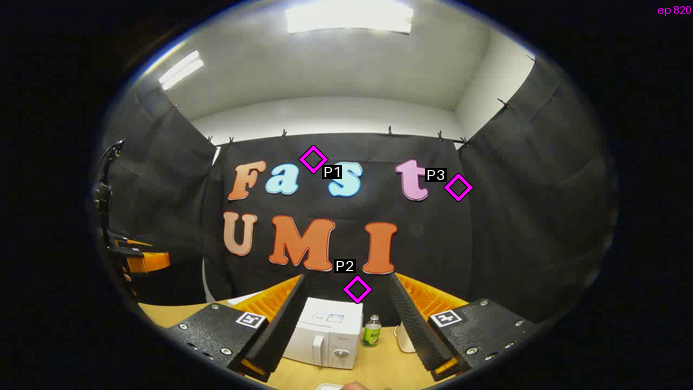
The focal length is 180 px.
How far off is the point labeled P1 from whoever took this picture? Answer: 97.4 cm
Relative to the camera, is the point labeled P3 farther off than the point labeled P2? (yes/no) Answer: yes
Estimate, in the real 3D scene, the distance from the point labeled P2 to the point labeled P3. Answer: 81.7 cm
